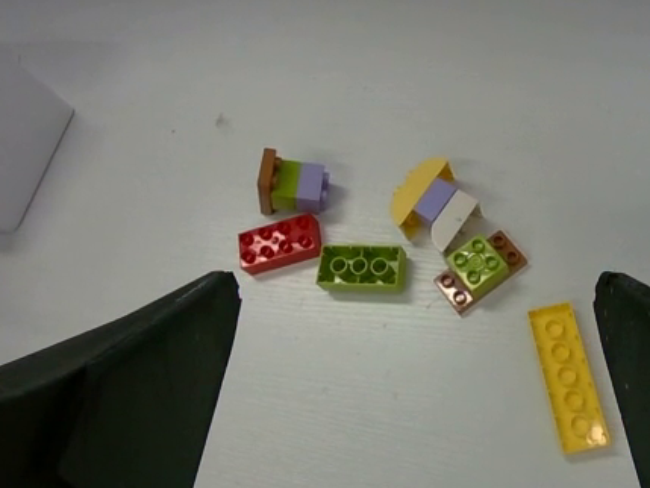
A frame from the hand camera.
In three-dimensional space, how far apart are the yellow lego at <578, 416> and the lime green brick at <476, 262>?
A: 12cm
B: 26cm
A

Sanity check: how long is the yellow lego at <578, 416> really?
A: 9cm
B: 6cm
A

Width of the lime green brick at <476, 262> please.
A: 3cm
B: 2cm
A

distance from camera to the yellow lego at <578, 416>?
A: 24cm
B: 15cm
C: 61cm
D: 38cm
D

Could you estimate how far the lime green brick at <476, 262> is from the camera?
A: 42cm
B: 9cm
C: 4cm
D: 19cm
A

Quick one: is the yellow lego at <578, 416> under 7cm wide?
A: Yes
B: No
A

